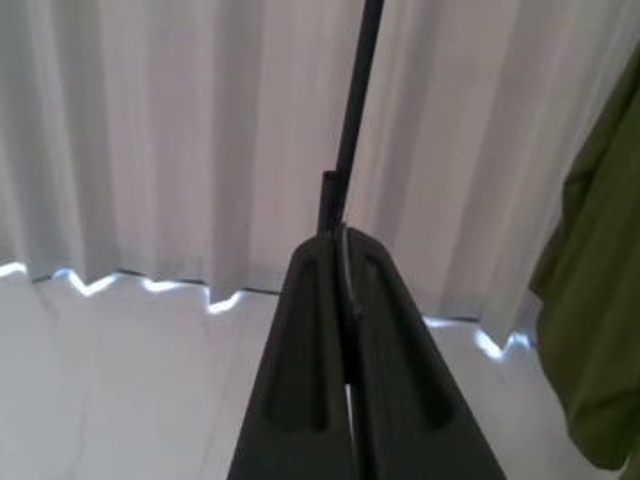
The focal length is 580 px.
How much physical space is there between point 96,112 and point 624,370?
131.0 centimetres

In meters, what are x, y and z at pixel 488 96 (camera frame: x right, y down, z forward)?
(0.403, -0.342, 1.426)

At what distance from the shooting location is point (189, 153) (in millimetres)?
1531

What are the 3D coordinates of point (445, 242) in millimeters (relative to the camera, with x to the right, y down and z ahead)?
(354, 9, 1658)

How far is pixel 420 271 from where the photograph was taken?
5.625 feet

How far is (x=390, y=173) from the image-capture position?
152.3 cm

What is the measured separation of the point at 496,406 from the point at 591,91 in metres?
0.801

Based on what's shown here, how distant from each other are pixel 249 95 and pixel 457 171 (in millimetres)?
570

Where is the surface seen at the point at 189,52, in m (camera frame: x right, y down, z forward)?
(-0.312, -0.449, 1.389)

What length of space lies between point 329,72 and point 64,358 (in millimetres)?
981

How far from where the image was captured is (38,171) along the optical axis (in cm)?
153.8

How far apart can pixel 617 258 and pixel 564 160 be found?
71.0cm

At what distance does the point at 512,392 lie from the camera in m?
1.559

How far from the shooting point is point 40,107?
4.770 feet

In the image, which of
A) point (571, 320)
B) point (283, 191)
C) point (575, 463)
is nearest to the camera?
point (571, 320)

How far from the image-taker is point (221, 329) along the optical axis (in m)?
1.619

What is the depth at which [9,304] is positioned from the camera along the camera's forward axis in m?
1.583

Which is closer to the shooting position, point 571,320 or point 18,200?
point 571,320

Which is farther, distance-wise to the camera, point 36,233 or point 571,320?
point 36,233

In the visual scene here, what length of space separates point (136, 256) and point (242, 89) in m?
0.638

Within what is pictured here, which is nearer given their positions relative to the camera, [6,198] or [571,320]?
[571,320]

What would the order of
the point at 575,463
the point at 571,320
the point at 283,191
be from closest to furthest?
the point at 571,320
the point at 575,463
the point at 283,191

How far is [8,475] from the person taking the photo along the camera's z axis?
3.749ft
